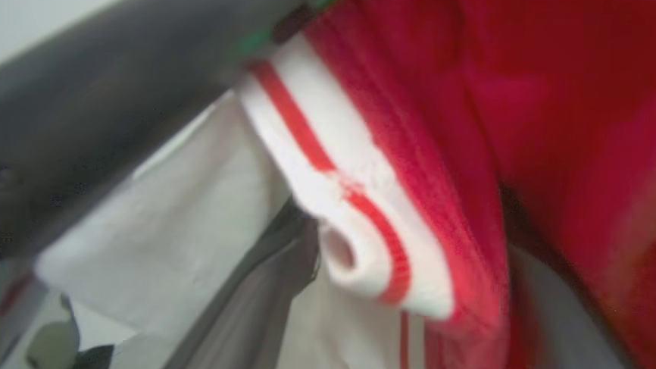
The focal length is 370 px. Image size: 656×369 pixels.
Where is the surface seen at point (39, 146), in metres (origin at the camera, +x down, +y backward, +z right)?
(-0.006, -0.061, -0.043)

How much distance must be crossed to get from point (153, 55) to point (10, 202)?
3.2cm

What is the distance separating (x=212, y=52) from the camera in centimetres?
6.5

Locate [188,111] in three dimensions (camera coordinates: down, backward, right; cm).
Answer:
(-1.3, -6.9, -2.4)

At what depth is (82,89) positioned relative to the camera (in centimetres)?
6.0

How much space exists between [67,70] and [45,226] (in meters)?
0.026

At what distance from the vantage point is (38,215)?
66 millimetres

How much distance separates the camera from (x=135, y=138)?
67 millimetres

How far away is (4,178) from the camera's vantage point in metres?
0.062

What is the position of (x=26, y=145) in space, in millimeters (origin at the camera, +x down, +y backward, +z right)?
(-6, -61, -44)

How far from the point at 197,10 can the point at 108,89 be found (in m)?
0.018

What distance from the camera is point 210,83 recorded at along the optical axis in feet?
0.223

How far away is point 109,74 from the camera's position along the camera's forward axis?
6.0 cm

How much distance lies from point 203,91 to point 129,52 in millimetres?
12

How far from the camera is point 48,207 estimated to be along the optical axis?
66mm

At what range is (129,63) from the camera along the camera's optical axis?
0.200 feet
